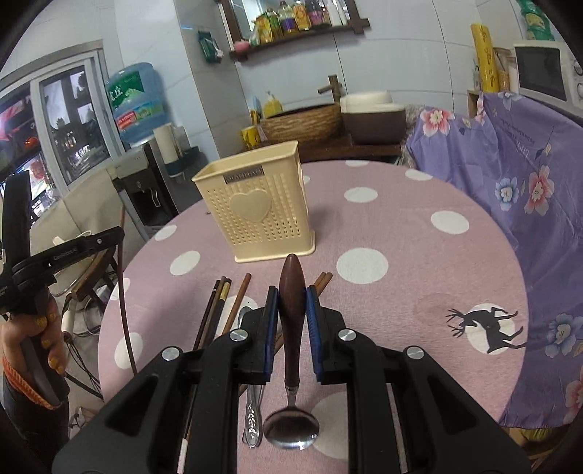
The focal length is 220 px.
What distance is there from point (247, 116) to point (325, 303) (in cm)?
126.2

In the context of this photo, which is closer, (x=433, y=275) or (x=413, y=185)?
(x=433, y=275)

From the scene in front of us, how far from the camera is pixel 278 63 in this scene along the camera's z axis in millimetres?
975

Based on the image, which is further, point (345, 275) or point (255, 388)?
point (345, 275)

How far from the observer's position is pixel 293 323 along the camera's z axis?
0.111 m

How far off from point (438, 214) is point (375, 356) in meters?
0.364

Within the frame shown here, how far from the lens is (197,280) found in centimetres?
34.9

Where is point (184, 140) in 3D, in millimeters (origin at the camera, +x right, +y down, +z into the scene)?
(-541, -479, 963)

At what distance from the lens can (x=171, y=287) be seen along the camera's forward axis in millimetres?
348

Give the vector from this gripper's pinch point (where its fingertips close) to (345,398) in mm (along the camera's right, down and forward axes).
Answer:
(48, 113, 32)

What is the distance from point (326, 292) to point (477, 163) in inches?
28.46

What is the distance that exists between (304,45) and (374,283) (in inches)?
48.39

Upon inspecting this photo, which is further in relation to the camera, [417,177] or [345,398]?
[417,177]

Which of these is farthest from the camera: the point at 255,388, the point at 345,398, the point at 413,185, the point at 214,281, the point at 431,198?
the point at 413,185

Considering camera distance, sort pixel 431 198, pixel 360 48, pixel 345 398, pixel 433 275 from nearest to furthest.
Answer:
pixel 345 398
pixel 433 275
pixel 431 198
pixel 360 48

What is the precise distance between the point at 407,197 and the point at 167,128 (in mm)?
904

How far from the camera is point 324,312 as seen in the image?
9.5 cm

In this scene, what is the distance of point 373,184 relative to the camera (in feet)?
1.542

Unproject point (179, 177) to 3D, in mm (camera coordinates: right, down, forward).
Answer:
(-512, -263, 901)

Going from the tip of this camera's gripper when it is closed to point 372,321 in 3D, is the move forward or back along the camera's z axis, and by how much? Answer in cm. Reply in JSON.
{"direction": "forward", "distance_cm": 9.3}

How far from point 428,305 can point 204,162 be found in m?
1.123

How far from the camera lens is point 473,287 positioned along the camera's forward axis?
206 mm

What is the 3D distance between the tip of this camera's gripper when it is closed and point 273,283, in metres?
0.183

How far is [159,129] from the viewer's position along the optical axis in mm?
734

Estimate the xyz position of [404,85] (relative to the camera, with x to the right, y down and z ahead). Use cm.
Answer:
(58.5, -77.6, 86.3)

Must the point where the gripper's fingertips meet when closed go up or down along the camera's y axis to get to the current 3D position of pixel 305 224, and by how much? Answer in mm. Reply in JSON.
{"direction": "up", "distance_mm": 51}

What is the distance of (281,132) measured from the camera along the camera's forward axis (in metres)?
0.831
